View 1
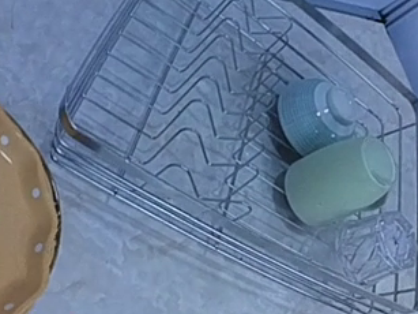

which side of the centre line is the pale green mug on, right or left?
right
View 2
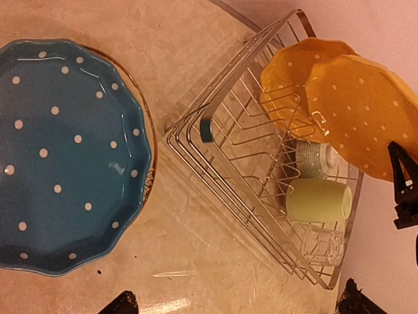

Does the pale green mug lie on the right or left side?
right
